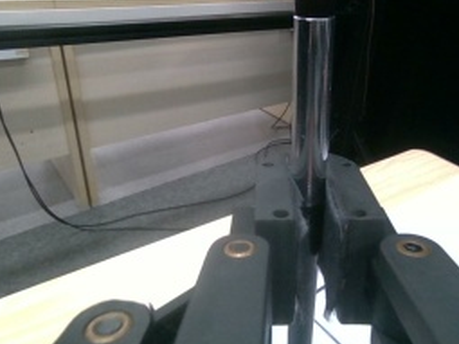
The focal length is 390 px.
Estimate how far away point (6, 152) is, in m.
1.15
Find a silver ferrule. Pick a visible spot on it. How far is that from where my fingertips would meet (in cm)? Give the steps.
Where the fingertips would meet: at (300, 187), depth ≈ 11.4 cm
Silver ferrule: at (312, 42), depth ≈ 8.1 cm
Forward = object depth − fingertip depth = 8.1 − 11.4 = -3.3 cm
Right of the fingertips ≈ 0.0 cm
Down from the fingertips ≈ -3.2 cm
Straight-line distance = √(forward² + right² + down²) = √((-3.3)² + 0.0² + (-3.2)²) = 4.6 cm
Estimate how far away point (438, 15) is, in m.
1.18
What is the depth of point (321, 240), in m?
0.09
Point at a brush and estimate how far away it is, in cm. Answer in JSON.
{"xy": [310, 107], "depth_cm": 8.6}
